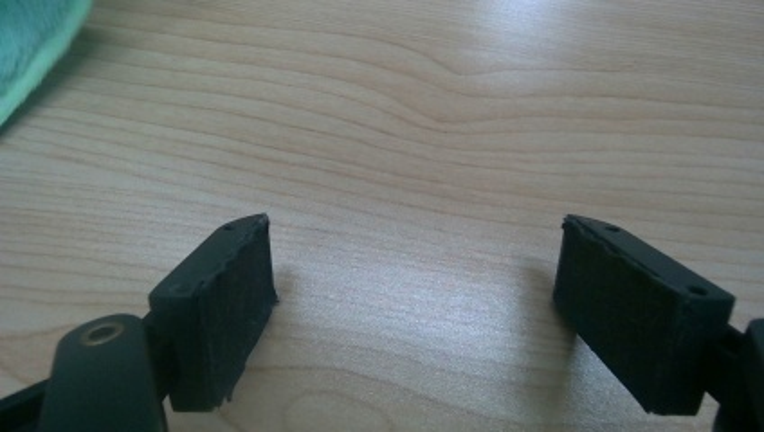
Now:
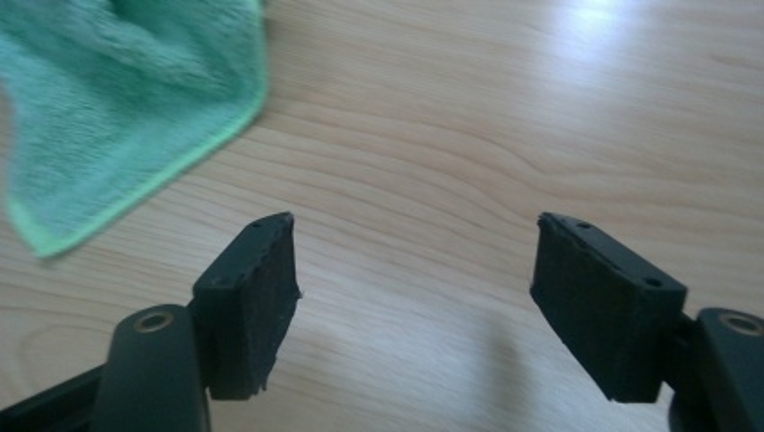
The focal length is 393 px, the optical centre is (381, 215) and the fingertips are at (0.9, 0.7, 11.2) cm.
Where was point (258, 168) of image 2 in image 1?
[136, 94]
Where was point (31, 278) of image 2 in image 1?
out of view
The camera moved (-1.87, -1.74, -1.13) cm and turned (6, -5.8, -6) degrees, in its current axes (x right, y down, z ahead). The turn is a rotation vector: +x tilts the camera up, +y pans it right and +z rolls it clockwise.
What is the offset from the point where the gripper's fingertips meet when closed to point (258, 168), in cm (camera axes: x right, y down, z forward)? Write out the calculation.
In image 1: (136, 94)
Lens distortion: small
Corrected for the turn = (136, 94) rotated by (-6, 5.8, 6) degrees = (204, 122)
Shift in x = 204 - 258 = -54 px
Pixels from centre = 204 - 381 = -177 px
Depth = (focal length * move right - pixels from centre * move ahead) / shift = (393 * (-1.87) - (-177) * (-1.13)) / (-54) = (-734.91 - 200.01) / (-54) = -934.92 / (-54) = 17.3 cm
Right of the camera = (x - centre x) * depth / focal length = (258 - 381) * 17.3 / 393 = -5.4 cm
Down from the camera = (y - centre y) * depth / focal length = (168 - 215) * 17.3 / 393 = -2.1 cm
Offset = (right, down, depth) - fingertips = (-5.4, -2.1, 17.3) - (0.9, 0.7, 11.2) = (-6.3, -2.8, 6.1) cm
Between the fingers? no
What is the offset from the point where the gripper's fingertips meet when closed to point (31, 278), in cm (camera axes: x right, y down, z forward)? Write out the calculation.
In image 1: out of view, so can't triangulate
Depth by eye: about 13.6 cm
Right of the camera = (x - centre x) * depth / focal length = (31 - 381) * 13.6 / 393 = -12.1 cm
Down from the camera = (y - centre y) * depth / focal length = (278 - 215) * 13.6 / 393 = 2.2 cm
Offset = (right, down, depth) - fingertips = (-12.1, 2.2, 13.6) - (0.9, 0.7, 11.2) = (-13.0, 1.5, 2.4) cm
Between the fingers? no
